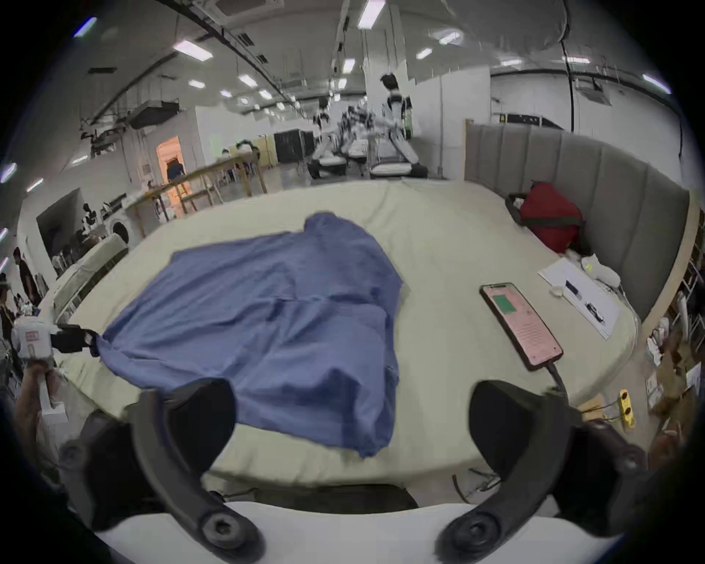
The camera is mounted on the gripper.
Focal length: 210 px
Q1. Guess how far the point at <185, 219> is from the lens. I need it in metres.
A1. around 0.954 m

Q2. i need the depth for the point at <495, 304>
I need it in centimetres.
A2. around 26.7 cm

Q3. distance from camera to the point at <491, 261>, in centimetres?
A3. around 36.2 cm

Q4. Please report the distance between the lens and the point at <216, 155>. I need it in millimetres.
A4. around 5119 mm

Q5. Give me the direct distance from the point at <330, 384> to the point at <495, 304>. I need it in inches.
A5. around 10.2 in

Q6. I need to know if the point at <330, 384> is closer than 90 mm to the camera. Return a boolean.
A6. false

